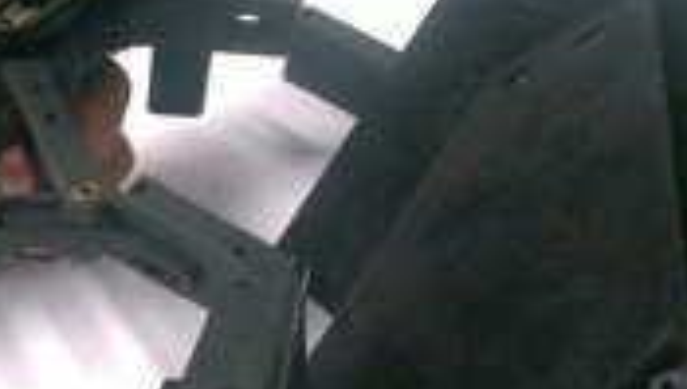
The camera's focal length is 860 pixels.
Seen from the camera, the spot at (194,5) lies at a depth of 244 mm.
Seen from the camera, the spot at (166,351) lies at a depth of 237 mm.
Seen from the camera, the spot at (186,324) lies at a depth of 243 mm.
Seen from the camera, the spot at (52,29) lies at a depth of 217 mm.
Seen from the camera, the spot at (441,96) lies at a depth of 206 mm.
